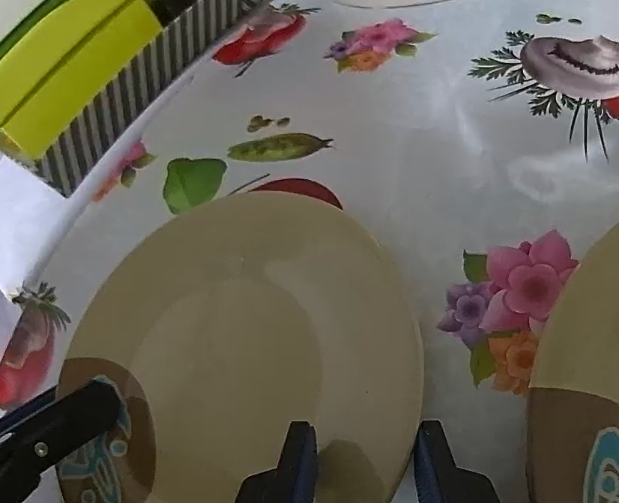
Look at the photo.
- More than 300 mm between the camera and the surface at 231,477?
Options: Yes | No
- No
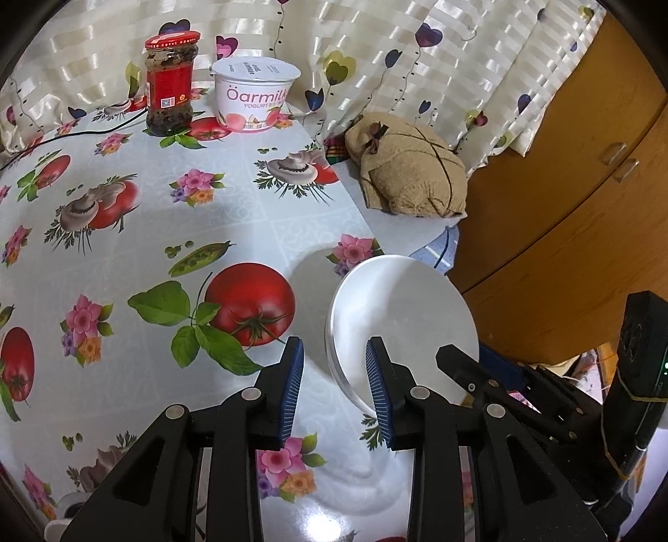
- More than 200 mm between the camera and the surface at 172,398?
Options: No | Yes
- No
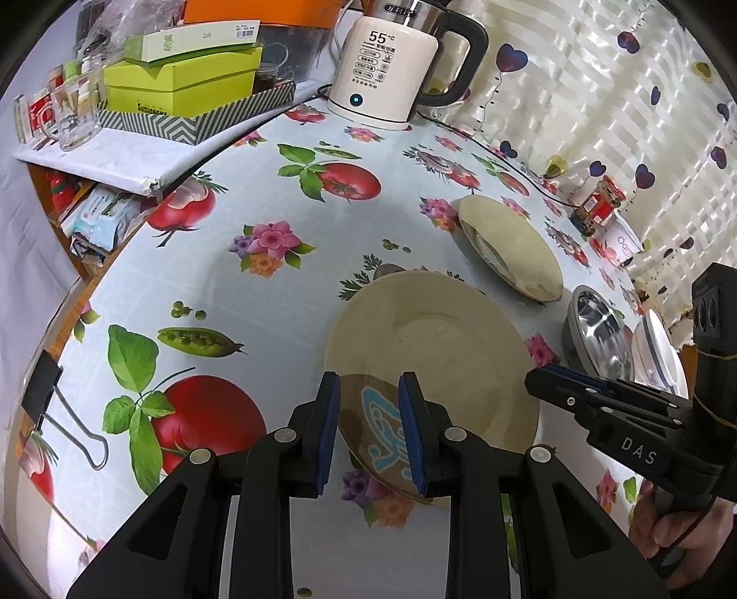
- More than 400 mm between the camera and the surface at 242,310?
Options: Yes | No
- No
